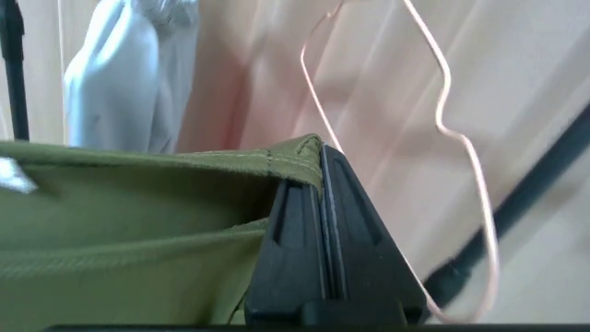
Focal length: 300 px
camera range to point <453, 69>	44.4 cm.
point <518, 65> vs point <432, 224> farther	Point <432, 224>.
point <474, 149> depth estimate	47.6 cm.
